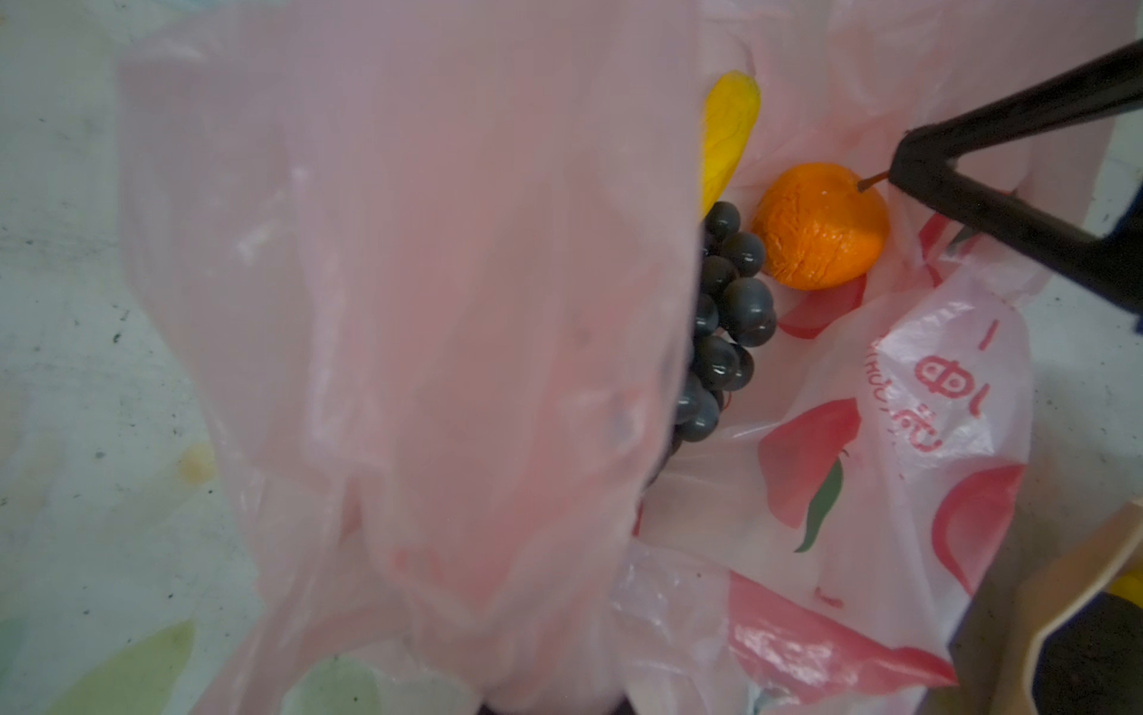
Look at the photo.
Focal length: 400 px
### Give me the width of the orange tangerine, please. Give it in centimeters.
5.5 cm

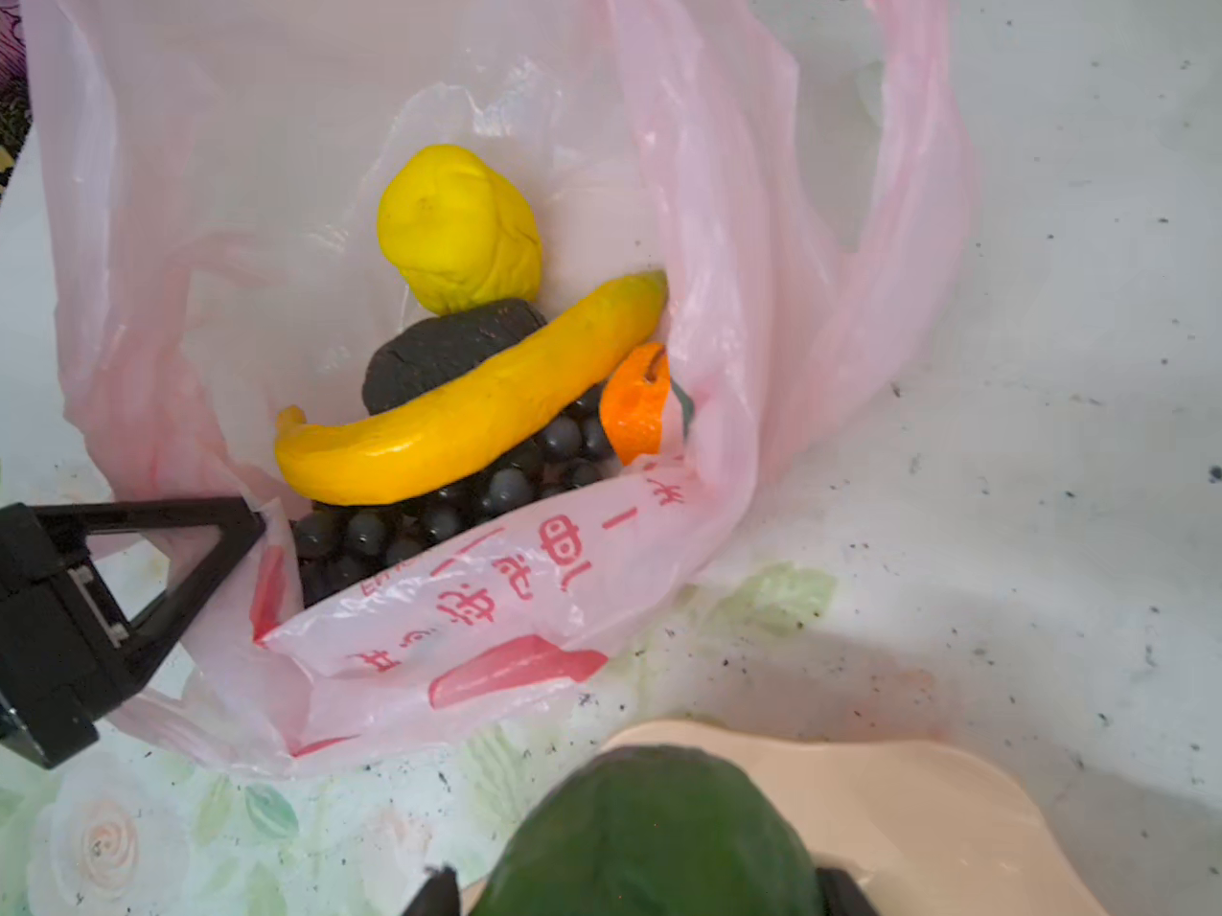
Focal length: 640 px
### Give me the width of the lemon, please. Give it in centimeters.
6.8 cm

